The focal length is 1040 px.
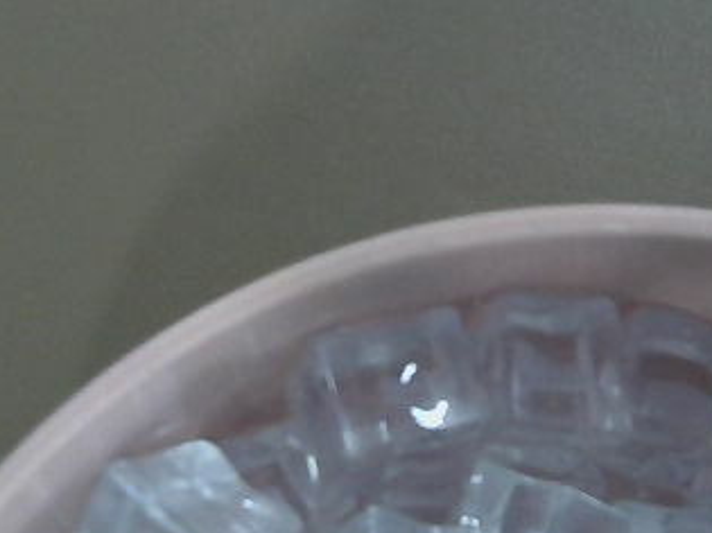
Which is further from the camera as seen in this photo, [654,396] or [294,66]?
[294,66]

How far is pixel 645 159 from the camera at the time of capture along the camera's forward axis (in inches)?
8.69

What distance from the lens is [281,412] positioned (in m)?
0.16

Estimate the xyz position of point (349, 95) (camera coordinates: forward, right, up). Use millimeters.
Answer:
(231, -1, 38)

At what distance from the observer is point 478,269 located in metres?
0.15

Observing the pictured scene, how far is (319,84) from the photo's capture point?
0.761 feet

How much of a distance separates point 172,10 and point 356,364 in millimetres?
114

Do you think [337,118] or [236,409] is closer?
[236,409]

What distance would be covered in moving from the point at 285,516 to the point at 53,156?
0.380 feet

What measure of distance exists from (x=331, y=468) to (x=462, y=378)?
0.02 meters

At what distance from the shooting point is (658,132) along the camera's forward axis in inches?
8.69

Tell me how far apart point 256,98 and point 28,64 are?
52 millimetres

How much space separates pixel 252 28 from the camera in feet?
0.77

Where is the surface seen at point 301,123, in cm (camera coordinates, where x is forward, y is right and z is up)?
(23.2, -1.2, 3.2)

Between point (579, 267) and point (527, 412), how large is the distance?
2.5 centimetres

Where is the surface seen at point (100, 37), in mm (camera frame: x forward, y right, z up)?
(240, -57, 51)

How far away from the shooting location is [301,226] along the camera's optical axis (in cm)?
23.1

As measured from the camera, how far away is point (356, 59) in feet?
0.76

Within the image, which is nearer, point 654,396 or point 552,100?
point 654,396

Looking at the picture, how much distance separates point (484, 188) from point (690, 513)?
3.57 inches

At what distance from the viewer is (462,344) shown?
0.525 feet
